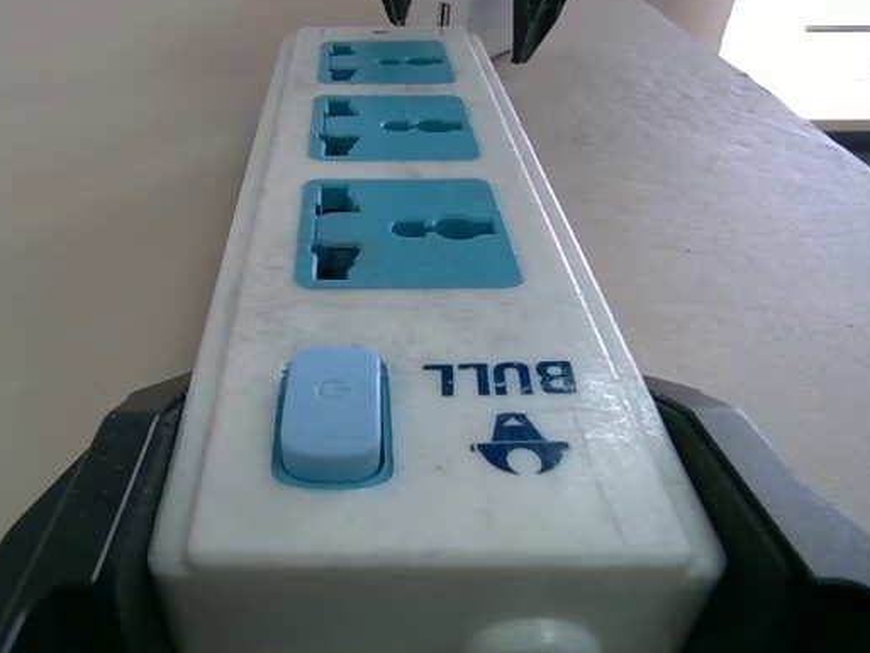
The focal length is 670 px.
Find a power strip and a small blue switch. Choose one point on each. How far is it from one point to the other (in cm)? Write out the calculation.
Power strip: pixel (429, 501), depth ≈ 6.6 cm
Small blue switch: pixel (331, 418), depth ≈ 6.9 cm
Difference across the image ≈ 1.2 cm
Depth difference = 6.9 − 6.6 = 0.3 cm
Distance = √(difference across the image² + depth difference²) = √(1.2² + 0.3²) = 1.2 cm
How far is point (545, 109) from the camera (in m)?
0.216
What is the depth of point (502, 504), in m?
0.065
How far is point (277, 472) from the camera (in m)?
0.068
